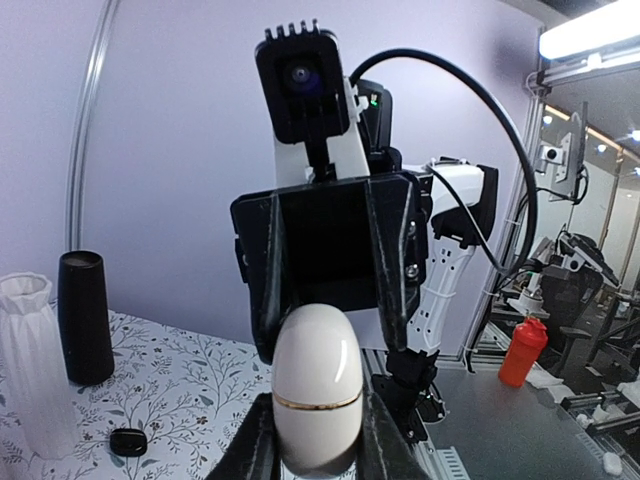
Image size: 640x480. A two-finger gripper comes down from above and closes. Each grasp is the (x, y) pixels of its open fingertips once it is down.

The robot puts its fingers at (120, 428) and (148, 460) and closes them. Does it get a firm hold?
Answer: Yes

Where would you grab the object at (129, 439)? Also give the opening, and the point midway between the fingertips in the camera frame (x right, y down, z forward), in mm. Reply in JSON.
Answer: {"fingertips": [[100, 446], [156, 443]], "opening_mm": 82, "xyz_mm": [-257, 286, 355]}

